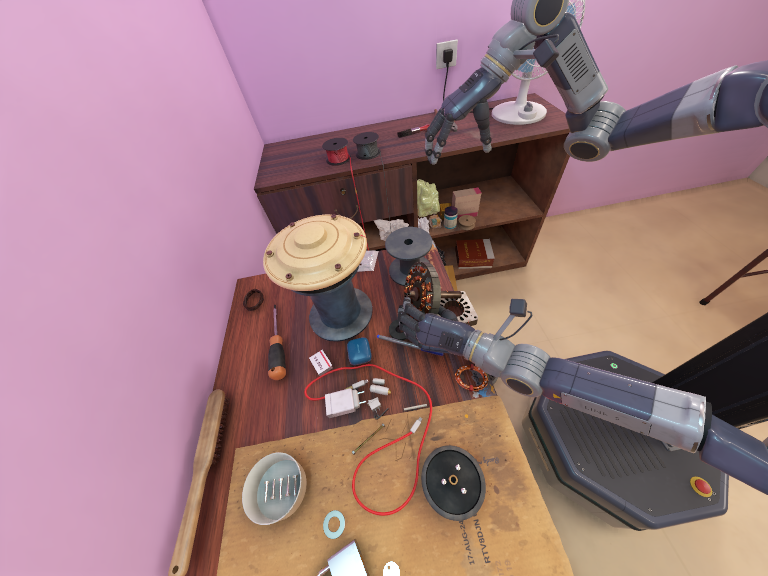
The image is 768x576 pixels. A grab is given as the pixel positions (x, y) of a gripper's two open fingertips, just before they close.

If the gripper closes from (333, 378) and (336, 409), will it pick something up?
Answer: No

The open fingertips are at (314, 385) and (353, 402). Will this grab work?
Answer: No

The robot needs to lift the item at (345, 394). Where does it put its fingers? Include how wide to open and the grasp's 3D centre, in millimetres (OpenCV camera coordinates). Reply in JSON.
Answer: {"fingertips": [[343, 387], [347, 419]], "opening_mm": 61, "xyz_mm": [-73, 219, 545]}

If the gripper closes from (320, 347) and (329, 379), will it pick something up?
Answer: Yes

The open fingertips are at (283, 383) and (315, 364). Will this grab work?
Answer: No

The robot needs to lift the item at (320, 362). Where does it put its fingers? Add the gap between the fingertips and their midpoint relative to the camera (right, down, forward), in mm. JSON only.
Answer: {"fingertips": [[309, 370], [334, 358]], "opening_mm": 54, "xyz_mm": [-130, 161, 604]}

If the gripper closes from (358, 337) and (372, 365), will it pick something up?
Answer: No

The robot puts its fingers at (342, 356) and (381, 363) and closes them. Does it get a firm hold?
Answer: No

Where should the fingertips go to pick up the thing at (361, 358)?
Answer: [[342, 368], [380, 351]]

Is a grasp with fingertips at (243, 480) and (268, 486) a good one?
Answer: Yes

